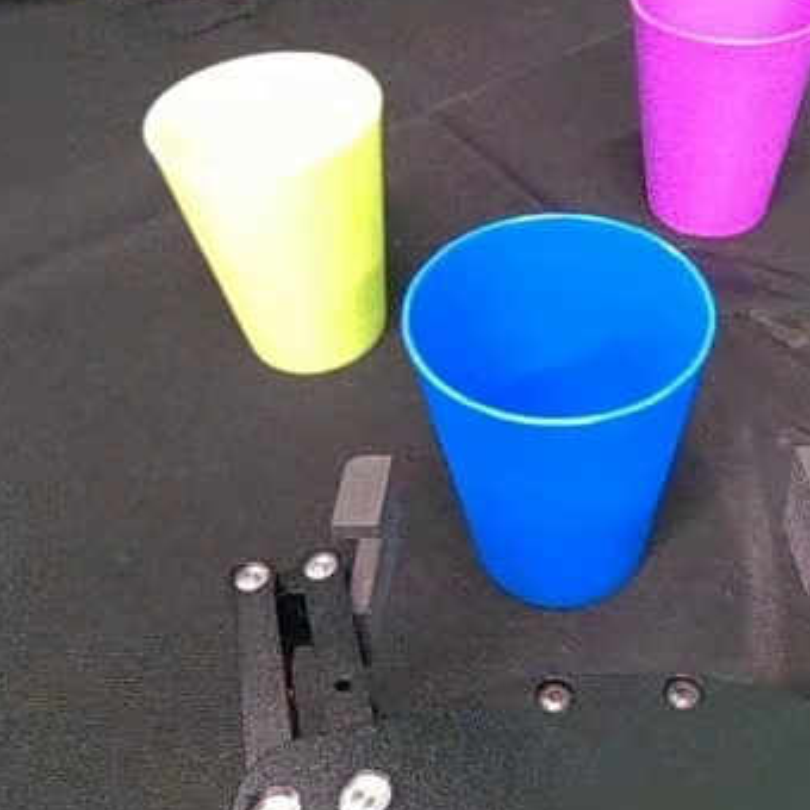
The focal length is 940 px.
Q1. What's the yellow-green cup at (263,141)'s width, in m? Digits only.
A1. 0.053

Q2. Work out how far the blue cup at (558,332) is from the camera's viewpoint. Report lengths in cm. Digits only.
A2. 23.6

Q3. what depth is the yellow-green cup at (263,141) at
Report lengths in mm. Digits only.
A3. 281

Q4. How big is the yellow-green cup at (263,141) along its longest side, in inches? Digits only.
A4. 3.6

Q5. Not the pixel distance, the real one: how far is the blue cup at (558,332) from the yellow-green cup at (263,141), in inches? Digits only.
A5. 4.4

